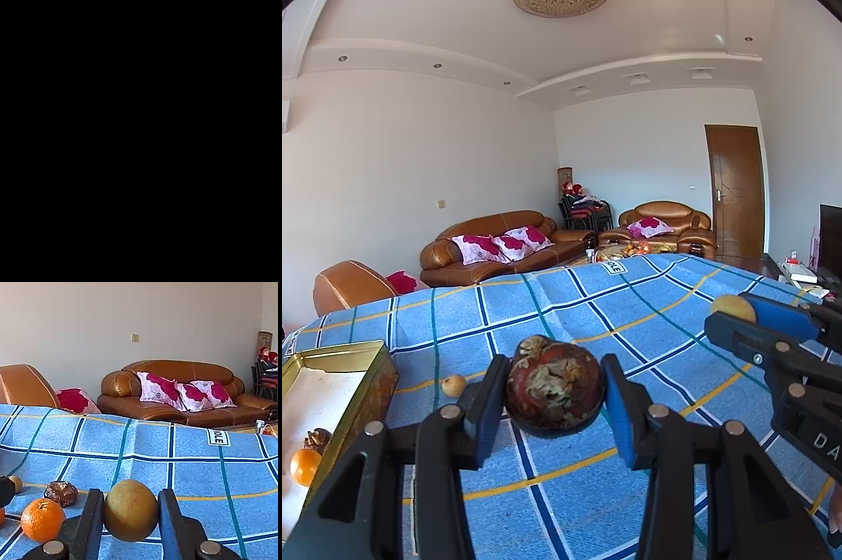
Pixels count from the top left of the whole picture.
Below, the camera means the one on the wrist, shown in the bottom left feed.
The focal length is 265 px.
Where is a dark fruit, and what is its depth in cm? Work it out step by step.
Location: (61, 493)
Edges: (48, 485), (77, 500)
Span in the image = √((77 − 48)² + (500 − 485)²) = 33 px
True span ≈ 4.0 cm
Distance = focal length × true span ÷ span in the image = 265 × 4.0 ÷ 33 = 32.1 cm
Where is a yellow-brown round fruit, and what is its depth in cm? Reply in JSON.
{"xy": [130, 510], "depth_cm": 10.7}
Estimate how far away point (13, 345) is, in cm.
234.3
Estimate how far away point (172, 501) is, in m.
0.10
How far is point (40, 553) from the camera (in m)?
0.07
